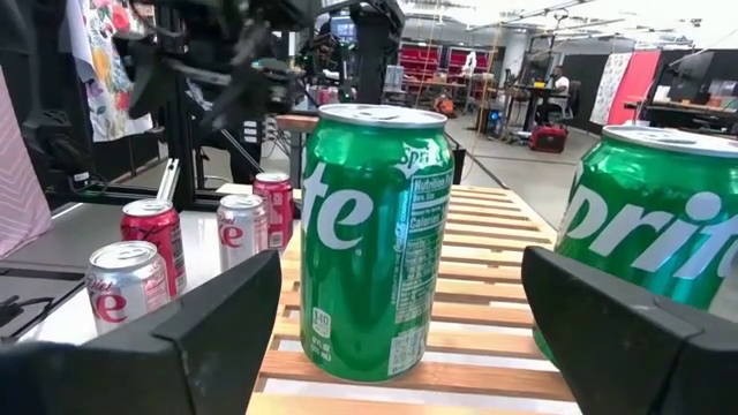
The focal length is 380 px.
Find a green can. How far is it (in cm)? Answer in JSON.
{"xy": [377, 174], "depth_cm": 13.9}
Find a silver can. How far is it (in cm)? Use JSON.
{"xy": [242, 211], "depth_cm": 49.4}
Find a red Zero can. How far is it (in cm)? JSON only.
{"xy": [127, 272], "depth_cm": 34.5}
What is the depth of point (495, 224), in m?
0.394
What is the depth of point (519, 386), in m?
0.189
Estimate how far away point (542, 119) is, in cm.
507.4
